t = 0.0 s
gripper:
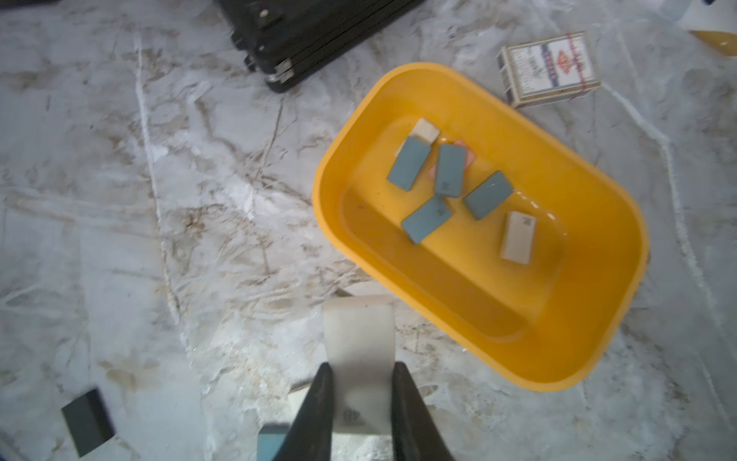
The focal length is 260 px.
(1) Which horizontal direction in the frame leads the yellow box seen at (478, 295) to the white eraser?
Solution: left
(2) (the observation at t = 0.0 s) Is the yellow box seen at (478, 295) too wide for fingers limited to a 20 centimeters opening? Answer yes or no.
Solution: No
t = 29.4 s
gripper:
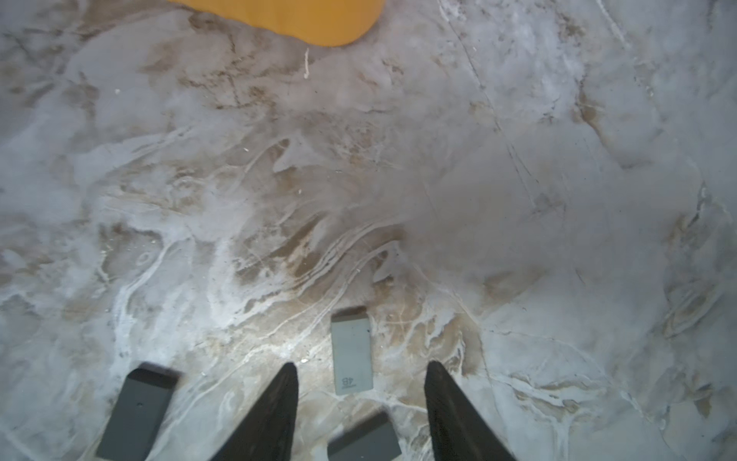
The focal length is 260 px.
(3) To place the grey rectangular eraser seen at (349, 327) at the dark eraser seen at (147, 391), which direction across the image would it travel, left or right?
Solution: left
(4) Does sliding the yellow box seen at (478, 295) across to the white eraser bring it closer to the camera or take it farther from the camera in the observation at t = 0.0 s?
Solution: closer
